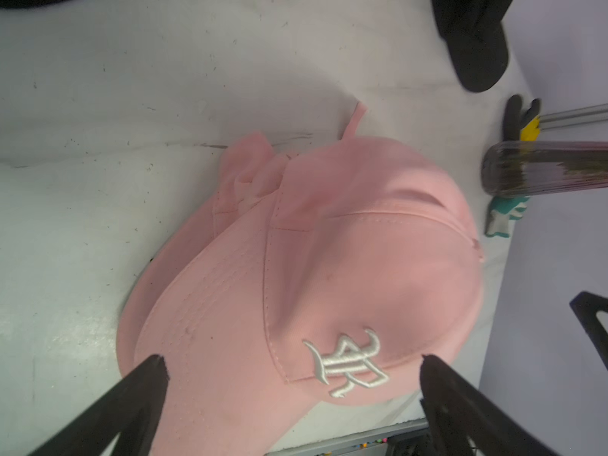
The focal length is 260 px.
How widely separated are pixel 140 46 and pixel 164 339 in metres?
0.19

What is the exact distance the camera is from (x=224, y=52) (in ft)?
0.69

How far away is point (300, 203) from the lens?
0.539ft

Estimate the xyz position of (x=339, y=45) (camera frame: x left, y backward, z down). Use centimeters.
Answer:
(-3.8, -27.8, -18.7)

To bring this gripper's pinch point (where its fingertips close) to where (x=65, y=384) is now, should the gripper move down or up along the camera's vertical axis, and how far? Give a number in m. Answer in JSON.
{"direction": "down", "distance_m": 0.051}

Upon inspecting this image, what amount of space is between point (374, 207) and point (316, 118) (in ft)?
0.53

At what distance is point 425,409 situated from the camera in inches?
3.74

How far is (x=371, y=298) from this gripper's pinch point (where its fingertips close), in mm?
65

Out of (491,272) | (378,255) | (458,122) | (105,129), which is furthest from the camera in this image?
(491,272)

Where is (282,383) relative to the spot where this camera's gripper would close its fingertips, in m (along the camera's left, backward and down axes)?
(0.011, -0.068, 0.044)

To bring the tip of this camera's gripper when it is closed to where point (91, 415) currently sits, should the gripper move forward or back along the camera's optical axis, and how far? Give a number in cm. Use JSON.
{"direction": "back", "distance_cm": 3.1}

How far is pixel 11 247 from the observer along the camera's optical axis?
14.9cm

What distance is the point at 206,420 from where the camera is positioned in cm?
16.1

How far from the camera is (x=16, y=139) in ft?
0.48

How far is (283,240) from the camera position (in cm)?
16.1

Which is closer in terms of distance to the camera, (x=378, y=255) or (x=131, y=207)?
(x=378, y=255)

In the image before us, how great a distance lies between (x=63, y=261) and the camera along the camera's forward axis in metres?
0.16

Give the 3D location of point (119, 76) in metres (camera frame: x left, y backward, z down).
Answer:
(0.127, -0.171, -0.097)

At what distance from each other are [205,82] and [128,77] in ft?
0.17

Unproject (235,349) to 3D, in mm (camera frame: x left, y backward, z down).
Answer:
(43, -160, 71)

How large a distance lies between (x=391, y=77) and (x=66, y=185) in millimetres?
356

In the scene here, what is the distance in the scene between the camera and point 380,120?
0.33 m

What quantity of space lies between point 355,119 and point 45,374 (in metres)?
0.34

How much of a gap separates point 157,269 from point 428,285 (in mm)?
187

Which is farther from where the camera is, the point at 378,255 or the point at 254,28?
the point at 254,28

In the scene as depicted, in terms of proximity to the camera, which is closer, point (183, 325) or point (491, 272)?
point (183, 325)

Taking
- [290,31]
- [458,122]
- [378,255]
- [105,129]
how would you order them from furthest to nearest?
[458,122], [290,31], [105,129], [378,255]
